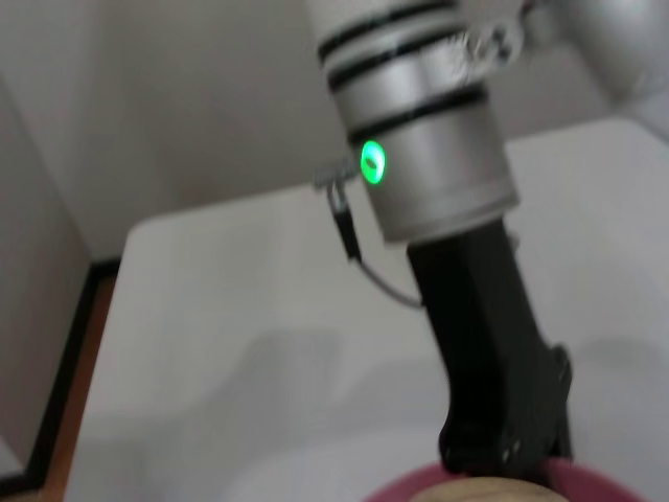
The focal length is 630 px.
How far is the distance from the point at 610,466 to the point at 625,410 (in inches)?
1.85

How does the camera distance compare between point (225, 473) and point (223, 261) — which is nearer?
point (225, 473)

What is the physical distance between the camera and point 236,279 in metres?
0.61

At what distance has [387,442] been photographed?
42.1 centimetres

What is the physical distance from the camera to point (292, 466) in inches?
16.46

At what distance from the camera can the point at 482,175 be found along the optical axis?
0.28 m

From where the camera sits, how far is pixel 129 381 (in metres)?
0.52

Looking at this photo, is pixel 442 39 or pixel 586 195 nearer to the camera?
pixel 442 39

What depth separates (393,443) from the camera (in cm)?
41.9

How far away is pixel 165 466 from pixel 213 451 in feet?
0.11

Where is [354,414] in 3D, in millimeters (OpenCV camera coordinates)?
(9, 114, 447)

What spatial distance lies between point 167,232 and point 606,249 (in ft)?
1.47

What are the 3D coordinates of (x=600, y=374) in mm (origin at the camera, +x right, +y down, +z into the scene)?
(177, 84, 438)

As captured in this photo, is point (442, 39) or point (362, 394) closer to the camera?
point (442, 39)

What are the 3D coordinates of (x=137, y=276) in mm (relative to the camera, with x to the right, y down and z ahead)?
(-206, 24, 642)

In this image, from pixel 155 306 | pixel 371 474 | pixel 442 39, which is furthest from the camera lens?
pixel 155 306

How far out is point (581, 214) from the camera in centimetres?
59.6

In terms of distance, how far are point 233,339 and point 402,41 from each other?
0.34 metres

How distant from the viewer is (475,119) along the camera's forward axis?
28.0cm

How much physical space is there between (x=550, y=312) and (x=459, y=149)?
261mm

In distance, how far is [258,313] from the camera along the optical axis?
56.0 cm

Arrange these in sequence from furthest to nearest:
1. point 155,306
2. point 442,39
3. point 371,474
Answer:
1. point 155,306
2. point 371,474
3. point 442,39

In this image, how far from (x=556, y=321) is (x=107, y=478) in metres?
0.34
